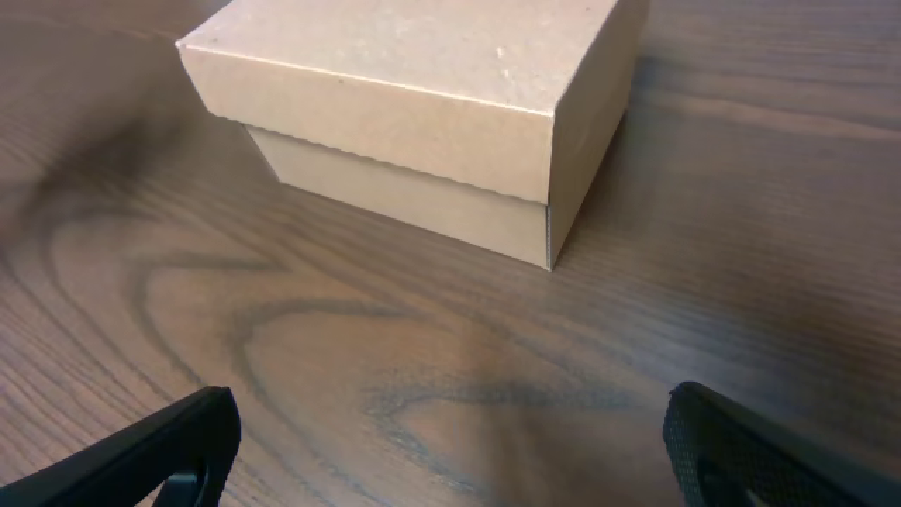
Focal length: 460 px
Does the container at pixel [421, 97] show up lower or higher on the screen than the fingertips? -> higher
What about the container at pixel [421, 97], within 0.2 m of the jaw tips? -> yes
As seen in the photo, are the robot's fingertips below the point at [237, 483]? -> no
